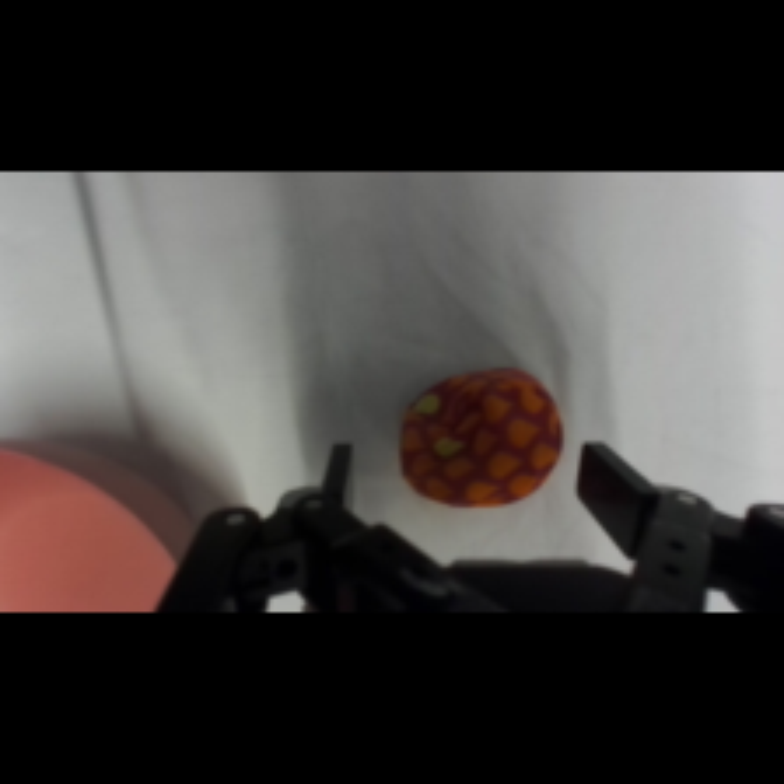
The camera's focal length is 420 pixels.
The depth of the red ball at (x=481, y=435) is 162 mm.
The real width of the red ball at (x=481, y=435) is roughly 64 mm.
